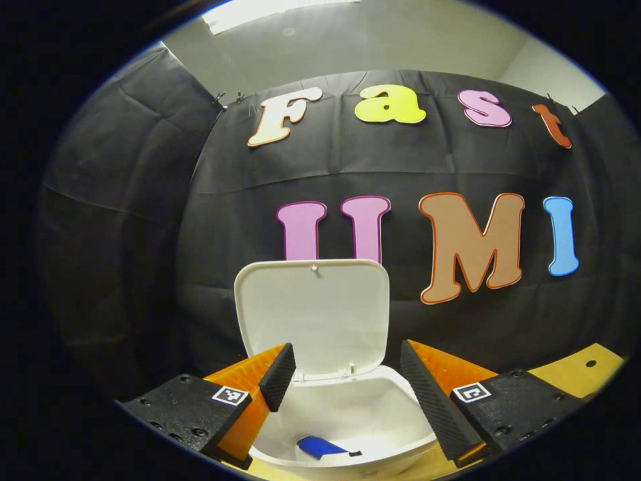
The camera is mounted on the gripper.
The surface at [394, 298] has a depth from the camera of 19.1 inches.
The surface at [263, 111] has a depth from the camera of 27.2 inches.
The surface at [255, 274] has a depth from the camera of 8.8 inches.
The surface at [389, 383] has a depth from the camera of 8.8 inches.
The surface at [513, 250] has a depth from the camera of 14.8 inches.
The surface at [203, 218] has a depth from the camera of 26.2 inches.
